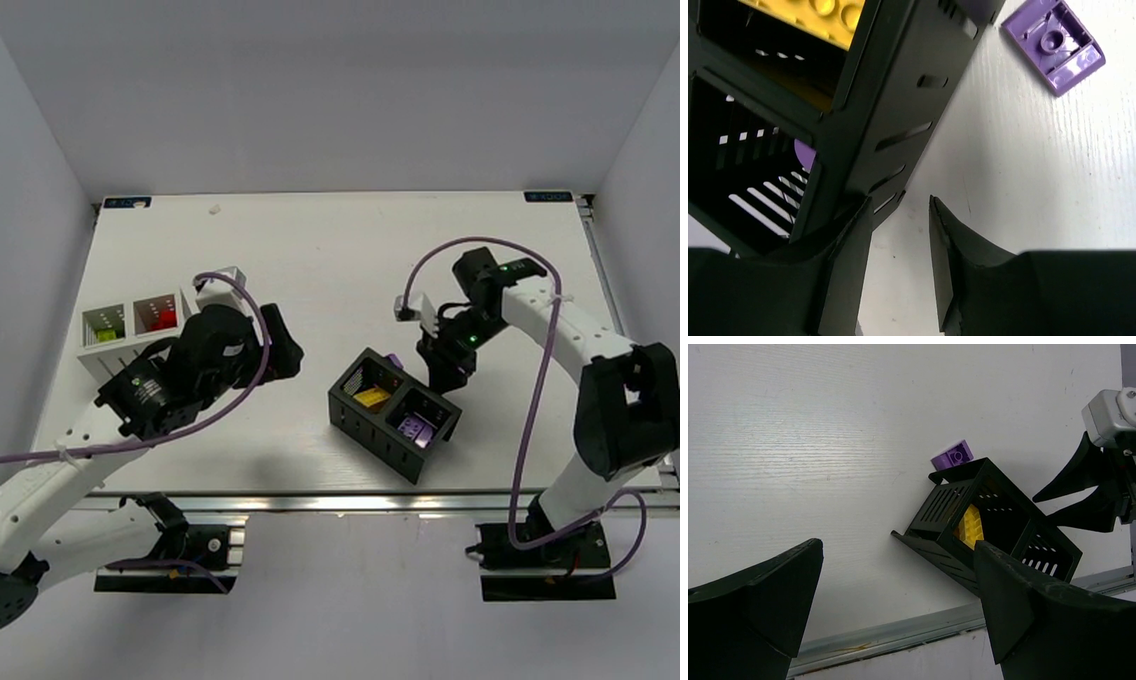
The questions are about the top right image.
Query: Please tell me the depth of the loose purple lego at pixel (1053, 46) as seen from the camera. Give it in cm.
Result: 16.6 cm.
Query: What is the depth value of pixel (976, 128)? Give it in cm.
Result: The camera is 21.4 cm from pixel (976, 128).
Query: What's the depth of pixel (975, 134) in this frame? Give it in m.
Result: I'd say 0.216 m.
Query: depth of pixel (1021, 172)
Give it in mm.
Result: That's 211 mm.
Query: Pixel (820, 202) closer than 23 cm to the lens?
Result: Yes
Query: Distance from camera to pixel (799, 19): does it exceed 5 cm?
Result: Yes
